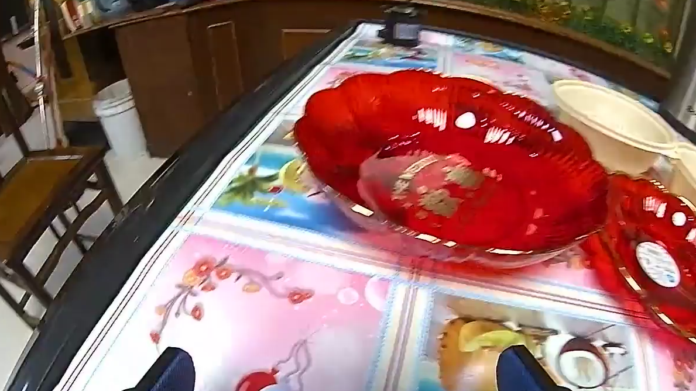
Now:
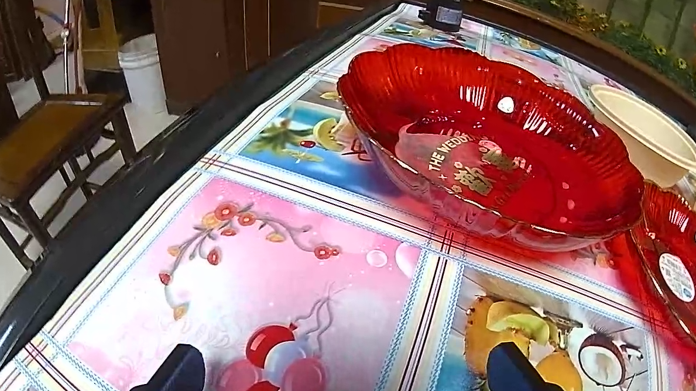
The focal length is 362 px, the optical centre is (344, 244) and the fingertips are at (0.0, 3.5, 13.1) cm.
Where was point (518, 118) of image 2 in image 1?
[479, 132]
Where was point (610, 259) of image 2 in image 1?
[585, 259]
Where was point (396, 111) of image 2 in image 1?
[357, 144]
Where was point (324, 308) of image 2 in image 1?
[301, 350]
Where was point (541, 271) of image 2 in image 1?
[512, 285]
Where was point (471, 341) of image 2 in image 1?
[445, 364]
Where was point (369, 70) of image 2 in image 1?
[324, 109]
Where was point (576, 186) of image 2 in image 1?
[544, 191]
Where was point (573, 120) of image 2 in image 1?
[533, 127]
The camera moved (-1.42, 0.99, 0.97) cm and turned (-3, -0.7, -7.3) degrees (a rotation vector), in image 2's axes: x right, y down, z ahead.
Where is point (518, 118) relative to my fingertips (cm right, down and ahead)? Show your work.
In image 1: (479, 132)
Lens distortion: too large to triangulate
Depth by eye ~ 24.5 cm
Right of the camera ~ 13.5 cm
Down from the camera ~ -9.7 cm
From the fingertips = (right, down, depth) - fingertips = (13.5, -9.7, 24.5) - (0.0, 3.5, 13.1) = (13.5, -13.2, 11.4) cm
Between the fingers? no
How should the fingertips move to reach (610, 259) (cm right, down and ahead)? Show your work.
In image 1: (585, 259)
Lens distortion: too large to triangulate
Depth by eye ~ 18.6 cm
Right of the camera ~ 17.1 cm
Down from the camera ~ 1.0 cm
From the fingertips = (right, down, depth) - fingertips = (17.1, 1.0, 18.6) - (0.0, 3.5, 13.1) = (17.1, -2.5, 5.5) cm
Between the fingers? no
